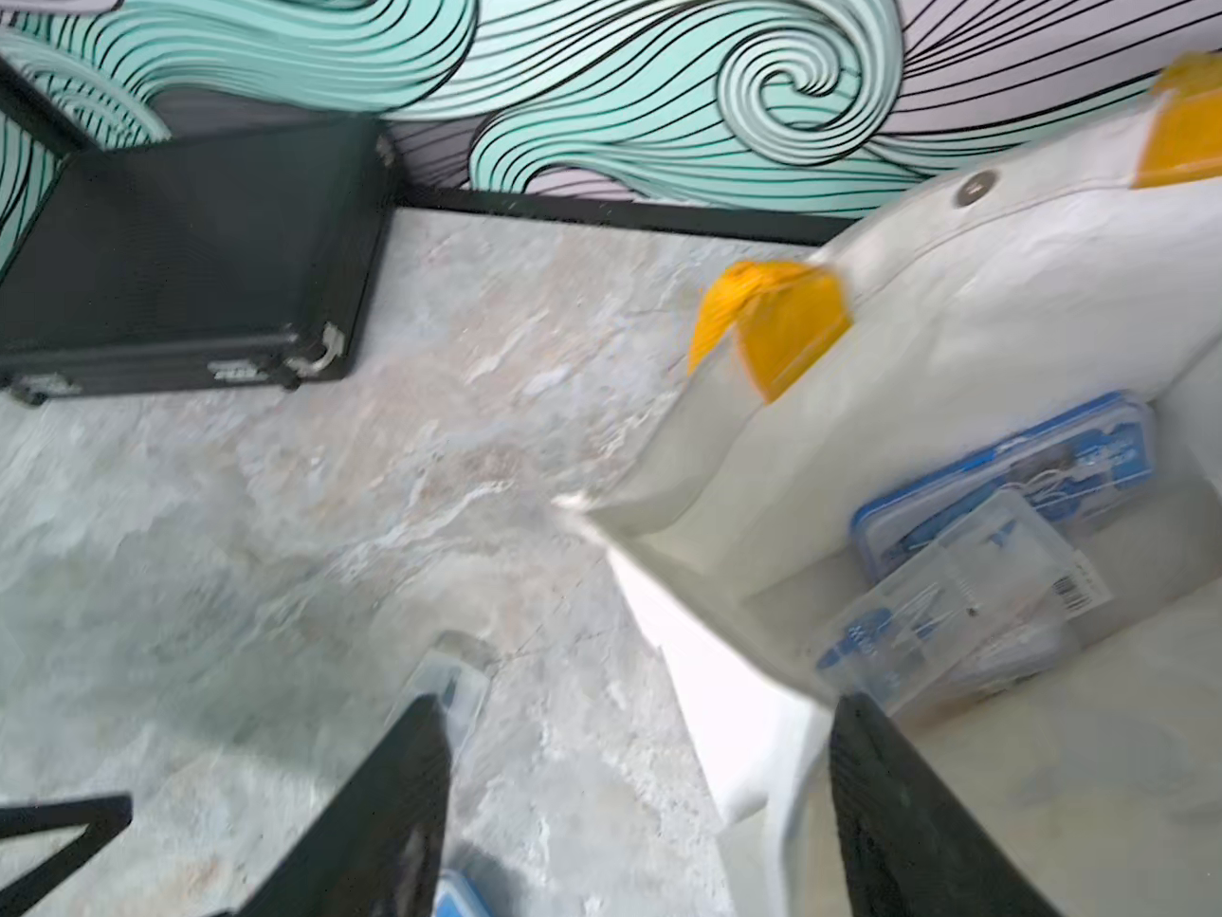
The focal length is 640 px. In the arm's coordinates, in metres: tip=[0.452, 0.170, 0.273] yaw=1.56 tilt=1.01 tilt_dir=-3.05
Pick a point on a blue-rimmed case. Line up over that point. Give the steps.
Blue-rimmed case: at (1001, 476)
Spot straight below the gripper: (713, 765)
Offset right in the image ~ 0.148 m
Offset up in the image ~ 0.113 m
Image right, in the arm's axes = (cos(yaw), sin(yaw)) = (cos(1.56), sin(1.56)) = (0.011, 1.000)
Image up, in the arm's axes = (-sin(yaw), cos(yaw)) = (-1.000, 0.011)
Move = offset right * image right + offset up * image up = 0.148 * (0.011, 1.000) + 0.113 * (-1.000, 0.011) = (-0.111, 0.149) m
Goal = tip + move = (0.452, 0.170) + (-0.111, 0.149) = (0.341, 0.319) m
Distance to move = sqrt((-0.111)**2 + 0.149**2) = 0.186 m
Lined up already (within 0.02 m)? 0.186 >= 0.02, so no
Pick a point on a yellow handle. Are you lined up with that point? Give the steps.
Yellow handle: at (775, 331)
Spot straight below the gripper: (713, 765)
Offset right in the image ~ 0.034 m
Offset up in the image ~ 0.098 m
Image right, in the arm's axes = (cos(yaw), sin(yaw)) = (cos(1.56), sin(1.56)) = (0.011, 1.000)
Image up, in the arm's axes = (-sin(yaw), cos(yaw)) = (-1.000, 0.011)
Move = offset right * image right + offset up * image up = 0.034 * (0.011, 1.000) + 0.098 * (-1.000, 0.011) = (-0.098, 0.035) m
Goal = tip + move = (0.452, 0.170) + (-0.098, 0.035) = (0.354, 0.205) m
Distance to move = sqrt((-0.098)**2 + 0.035**2) = 0.104 m
Lined up (within 0.02 m)? 0.104 >= 0.02, so no
